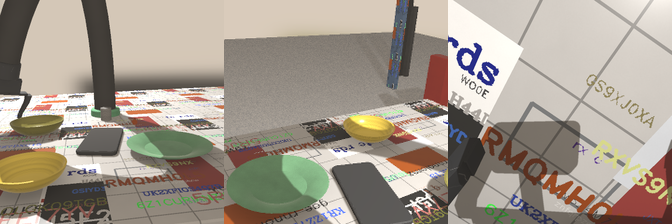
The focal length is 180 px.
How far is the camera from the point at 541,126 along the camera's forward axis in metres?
0.124

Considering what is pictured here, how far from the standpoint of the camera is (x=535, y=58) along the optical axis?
11.1 cm

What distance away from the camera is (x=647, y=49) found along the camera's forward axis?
98 millimetres

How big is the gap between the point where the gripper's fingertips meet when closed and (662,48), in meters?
0.065

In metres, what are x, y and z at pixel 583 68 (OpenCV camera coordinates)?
(0.014, -0.025, 0.107)

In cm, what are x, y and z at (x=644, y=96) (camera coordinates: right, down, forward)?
(4.9, -0.9, 10.5)

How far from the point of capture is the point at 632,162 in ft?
0.388

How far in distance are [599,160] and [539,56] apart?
0.078m

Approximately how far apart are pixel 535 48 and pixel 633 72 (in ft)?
0.192

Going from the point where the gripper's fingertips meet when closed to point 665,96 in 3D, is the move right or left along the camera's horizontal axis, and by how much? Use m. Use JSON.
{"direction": "right", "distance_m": 0.046}

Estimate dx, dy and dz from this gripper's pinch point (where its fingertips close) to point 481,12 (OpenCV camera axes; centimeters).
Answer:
(-6.0, -7.6, 1.5)

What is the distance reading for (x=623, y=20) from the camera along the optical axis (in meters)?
0.096

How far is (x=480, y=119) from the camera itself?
0.132m

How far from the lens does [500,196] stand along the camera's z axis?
14.9 centimetres

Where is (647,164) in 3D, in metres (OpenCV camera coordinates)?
(0.057, 0.034, 0.117)

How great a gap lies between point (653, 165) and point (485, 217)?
14.3 cm

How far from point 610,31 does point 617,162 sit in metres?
0.081

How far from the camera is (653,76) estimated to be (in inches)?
3.97

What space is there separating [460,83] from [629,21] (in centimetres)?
11.2

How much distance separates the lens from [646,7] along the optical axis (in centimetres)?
9.2
